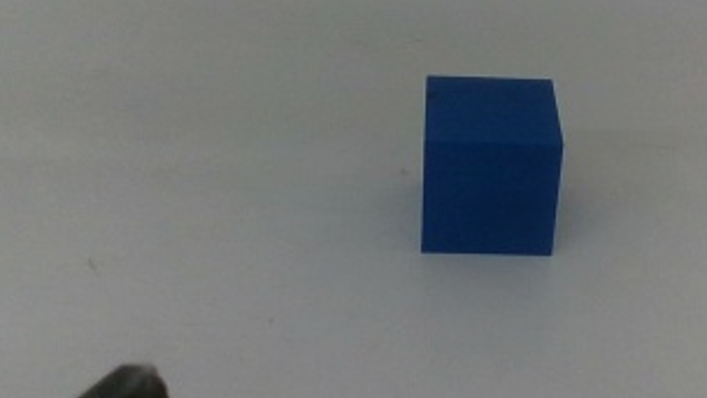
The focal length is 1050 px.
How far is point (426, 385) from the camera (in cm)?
34.1
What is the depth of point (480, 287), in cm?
38.6
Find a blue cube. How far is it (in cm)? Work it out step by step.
Pixel: (491, 159)
Endpoints: (490, 252), (495, 77)
Span in the image = sqrt((495 - 490)^2 + (252 - 77)^2) = 175 px
Physical span: about 6.8 cm
Distance from the camera = focal length * physical span / span in the image = 1050 * 6.8 / 175 = 40.8 cm
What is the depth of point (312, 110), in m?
0.50
